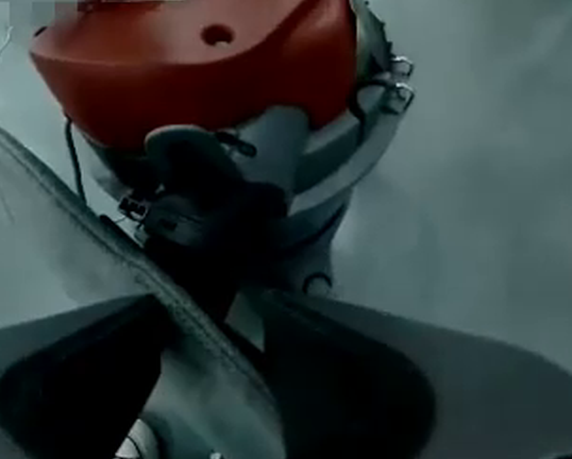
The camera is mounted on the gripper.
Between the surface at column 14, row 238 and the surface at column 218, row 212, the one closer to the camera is the surface at column 218, row 212.
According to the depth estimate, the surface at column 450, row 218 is 55.1 cm from the camera.
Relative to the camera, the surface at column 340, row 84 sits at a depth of 15.3 cm.
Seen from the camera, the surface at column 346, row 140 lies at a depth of 18.2 cm.
